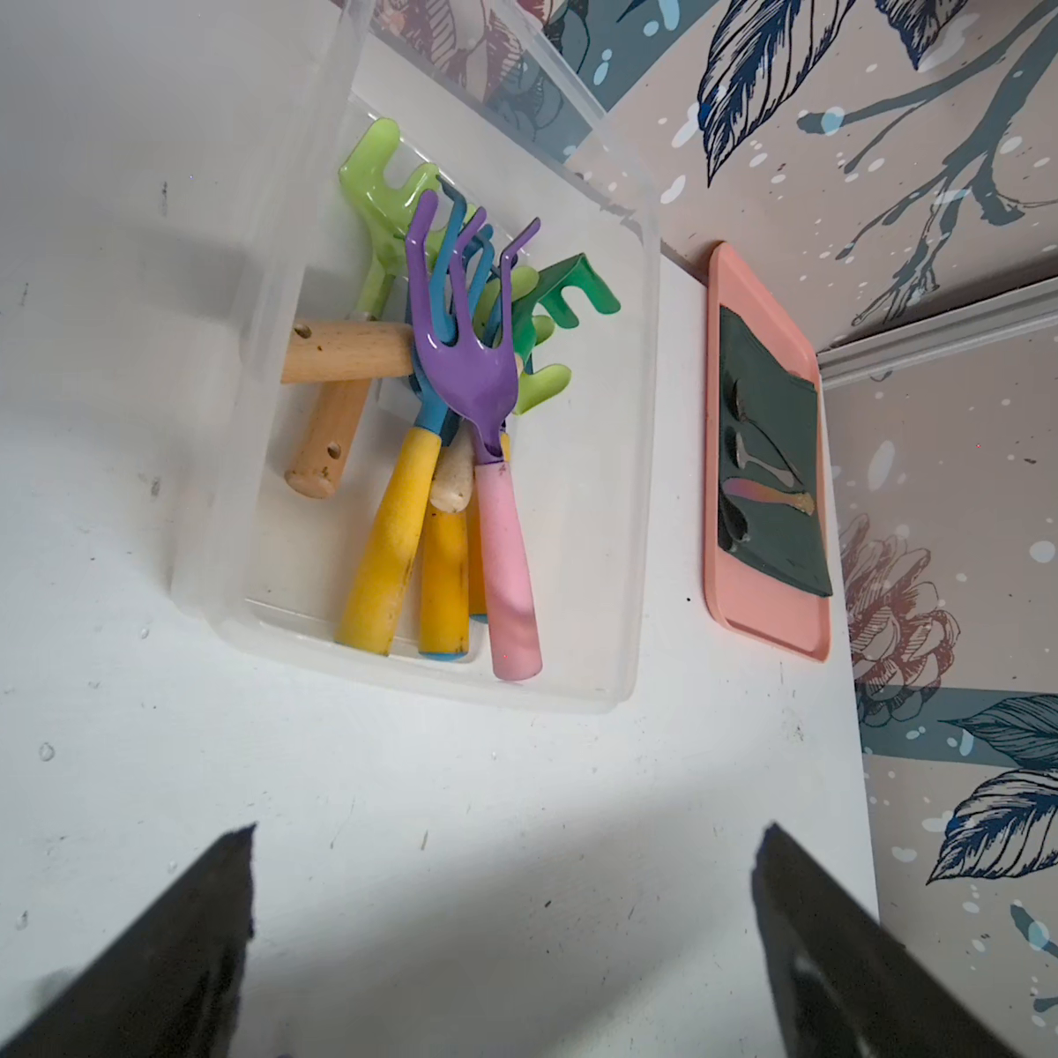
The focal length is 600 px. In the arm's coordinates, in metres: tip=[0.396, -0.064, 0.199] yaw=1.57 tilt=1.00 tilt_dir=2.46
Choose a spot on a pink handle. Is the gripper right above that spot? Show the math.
Pink handle: pixel (517, 659)
Spot straight below the gripper: (163, 751)
Gap right in the image ≈ 0.131 m
Gap up in the image ≈ 0.032 m
Image right, in the arm's axes = (cos(yaw), sin(yaw)) = (cos(1.57), sin(1.57)) = (0.001, 1.000)
Image up, in the arm's axes = (-sin(yaw), cos(yaw)) = (-1.000, 0.001)
Move = gap right × image right + gap up × image up = 0.131 × (0.001, 1.000) + 0.032 × (-1.000, 0.001) = (-0.032, 0.131) m
New position = tip + move = (0.396, -0.064) + (-0.032, 0.131) = (0.364, 0.067) m
Distance to move = √((-0.032)² + 0.131²) = 0.135 m
Lined up (within 0.02 m)? 0.135 ≥ 0.02, so no
